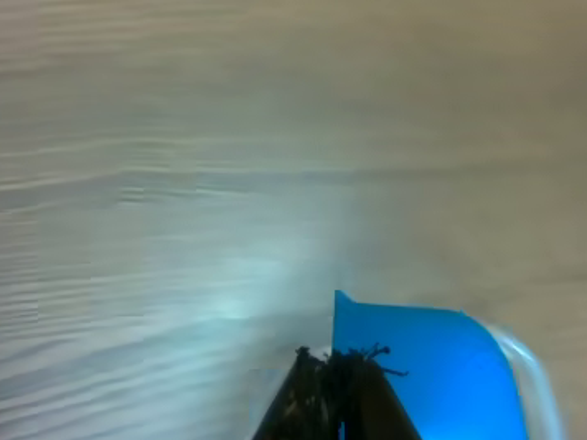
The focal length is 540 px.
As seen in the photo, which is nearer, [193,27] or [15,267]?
[15,267]

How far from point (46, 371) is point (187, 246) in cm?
10.5

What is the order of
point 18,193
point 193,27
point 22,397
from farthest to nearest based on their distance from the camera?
point 193,27 > point 18,193 > point 22,397

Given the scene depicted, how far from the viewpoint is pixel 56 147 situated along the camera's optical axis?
14.09 inches

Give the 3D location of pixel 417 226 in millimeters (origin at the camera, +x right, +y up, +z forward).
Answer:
(86, -4, 361)

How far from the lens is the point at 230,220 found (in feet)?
1.163

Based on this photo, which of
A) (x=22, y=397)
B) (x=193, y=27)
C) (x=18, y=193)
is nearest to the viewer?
(x=22, y=397)

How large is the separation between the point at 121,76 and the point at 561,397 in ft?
1.196

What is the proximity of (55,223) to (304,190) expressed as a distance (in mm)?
156

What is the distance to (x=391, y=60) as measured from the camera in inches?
15.20

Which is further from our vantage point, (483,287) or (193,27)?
(193,27)

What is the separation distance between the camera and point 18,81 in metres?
0.366

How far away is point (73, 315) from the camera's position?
33.7 cm

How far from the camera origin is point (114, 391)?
330mm

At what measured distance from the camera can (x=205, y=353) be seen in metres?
0.336

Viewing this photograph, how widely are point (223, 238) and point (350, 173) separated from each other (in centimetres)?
9.5

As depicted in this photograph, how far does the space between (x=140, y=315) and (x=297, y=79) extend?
0.616ft

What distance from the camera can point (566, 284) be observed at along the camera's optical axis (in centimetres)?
35.8

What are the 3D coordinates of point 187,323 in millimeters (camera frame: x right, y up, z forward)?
(-64, -63, 340)

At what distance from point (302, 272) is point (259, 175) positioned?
0.071m

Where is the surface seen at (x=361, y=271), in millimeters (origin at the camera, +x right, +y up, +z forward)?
(46, -33, 352)

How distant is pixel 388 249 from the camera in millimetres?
356

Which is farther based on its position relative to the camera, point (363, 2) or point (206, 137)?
point (363, 2)
